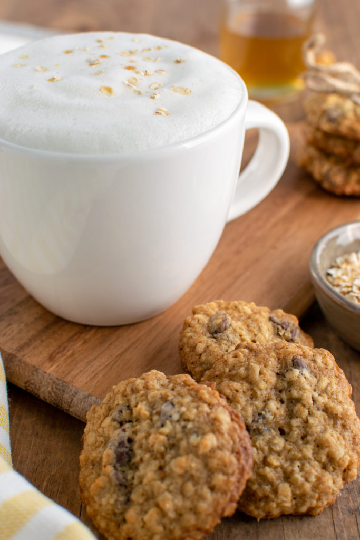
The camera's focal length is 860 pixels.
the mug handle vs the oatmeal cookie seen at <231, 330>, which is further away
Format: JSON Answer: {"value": "mug handle"}
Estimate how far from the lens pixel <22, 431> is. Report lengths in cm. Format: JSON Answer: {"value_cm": 34.8}
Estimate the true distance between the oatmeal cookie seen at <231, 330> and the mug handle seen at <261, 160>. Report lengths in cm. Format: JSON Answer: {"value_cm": 10.3}
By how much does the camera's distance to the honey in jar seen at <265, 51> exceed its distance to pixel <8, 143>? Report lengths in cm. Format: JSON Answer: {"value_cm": 21.8}
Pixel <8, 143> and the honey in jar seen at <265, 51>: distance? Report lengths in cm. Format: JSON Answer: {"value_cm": 26.3}
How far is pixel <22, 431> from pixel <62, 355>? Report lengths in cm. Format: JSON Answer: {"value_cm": 3.6}
